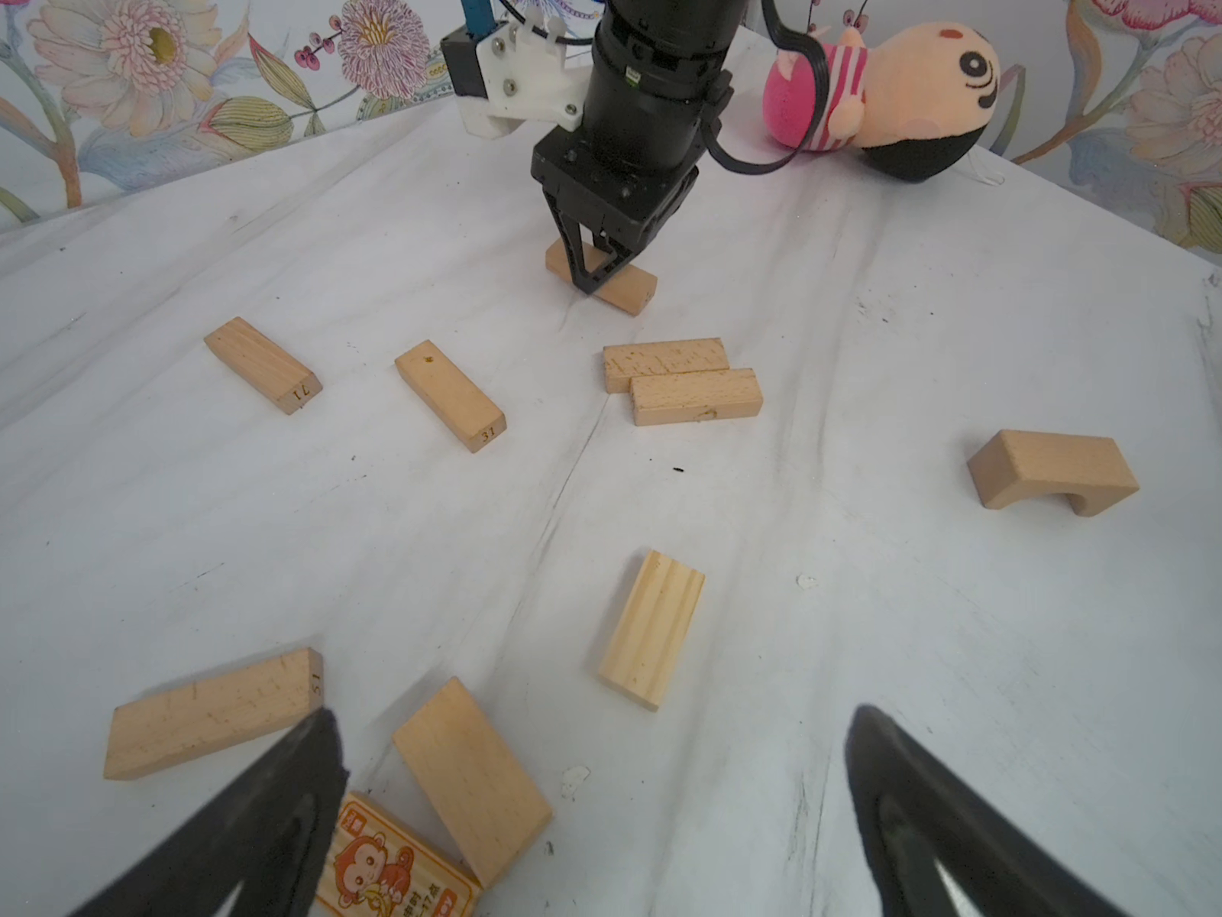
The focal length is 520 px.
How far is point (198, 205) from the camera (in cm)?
41.0
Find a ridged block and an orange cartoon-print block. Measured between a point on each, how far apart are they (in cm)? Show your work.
Ridged block: at (651, 626), depth ≈ 23.0 cm
Orange cartoon-print block: at (394, 870), depth ≈ 18.2 cm
Gap across the image ≈ 11.6 cm
Depth gap = 23.0 − 18.2 = 4.8 cm
Straight-line distance = √(gap across the image² + depth gap²) = √(11.6² + 4.8²) = 12.6 cm
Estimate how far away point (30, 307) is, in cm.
34.7
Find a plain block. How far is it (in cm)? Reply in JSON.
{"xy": [468, 778], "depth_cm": 18.4}
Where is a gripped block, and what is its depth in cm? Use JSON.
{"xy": [632, 290], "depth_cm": 34.6}
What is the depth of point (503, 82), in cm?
27.7
